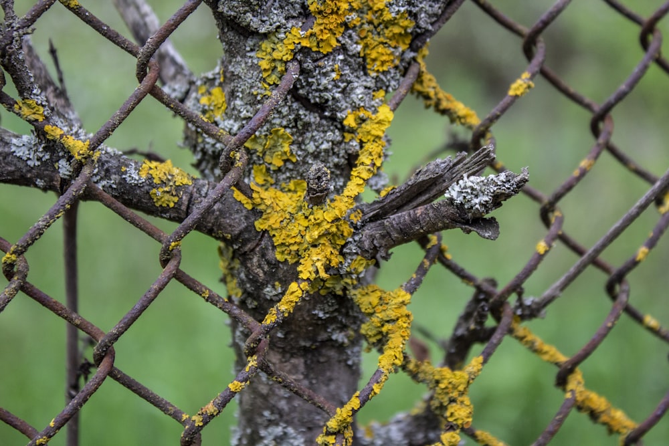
Q1. dist the grey lichen at (485, 191) to the surface at (205, 96)? Roughly is fine.
A1. The distance is about 154 mm.

Q2. Please tell me the depth of the grey lichen at (485, 191) as seen from the camera. Roughly is fine.
A2. It's 361 mm away.

Q3. Compute the depth of the surface at (302, 352) in camera coordinates. Roughly is fine.
A3. 433 mm from the camera.

Q4. The surface at (205, 96) is how far from the camera? Roughly is fine.
A4. That's 436 mm.

Q5. Estimate depth: the surface at (213, 89). Roughly is fine.
A5. The surface at (213, 89) sits about 433 mm away.

